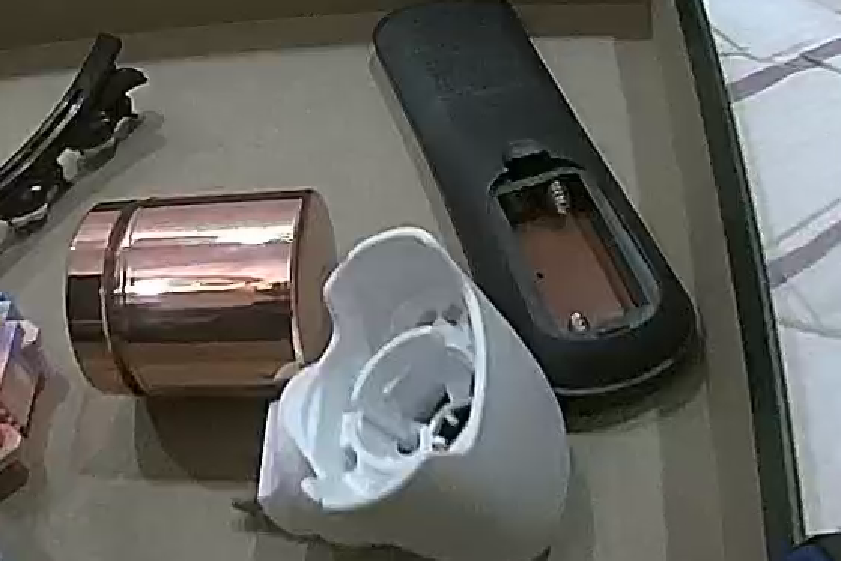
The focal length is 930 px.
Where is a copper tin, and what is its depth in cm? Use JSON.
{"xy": [208, 286], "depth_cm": 18.6}
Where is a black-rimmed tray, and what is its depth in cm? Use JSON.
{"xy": [734, 181], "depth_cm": 17.1}
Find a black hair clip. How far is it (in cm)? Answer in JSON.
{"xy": [27, 151], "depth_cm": 25.9}
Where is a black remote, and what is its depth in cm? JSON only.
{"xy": [524, 181], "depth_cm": 22.8}
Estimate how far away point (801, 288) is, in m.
0.215
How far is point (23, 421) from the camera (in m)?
0.216
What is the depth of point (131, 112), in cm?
28.6
